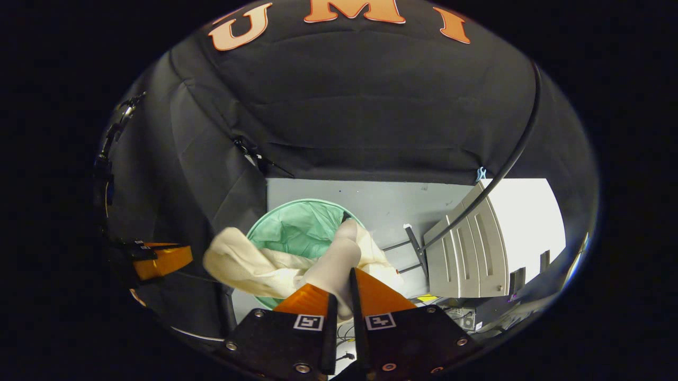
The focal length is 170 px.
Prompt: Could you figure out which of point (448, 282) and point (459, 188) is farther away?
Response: Point (459, 188)

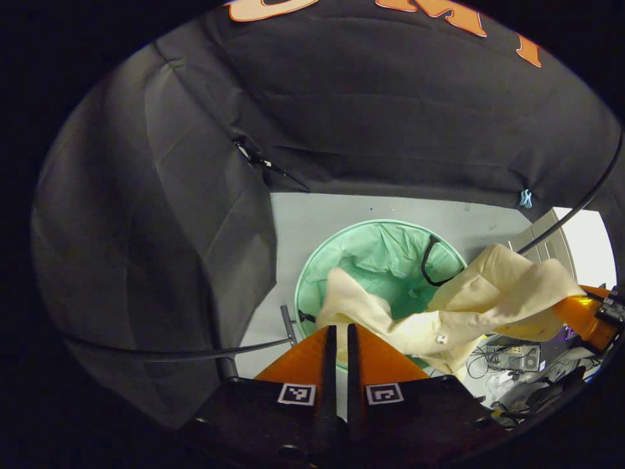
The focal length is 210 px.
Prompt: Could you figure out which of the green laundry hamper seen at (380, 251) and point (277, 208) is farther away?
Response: Point (277, 208)

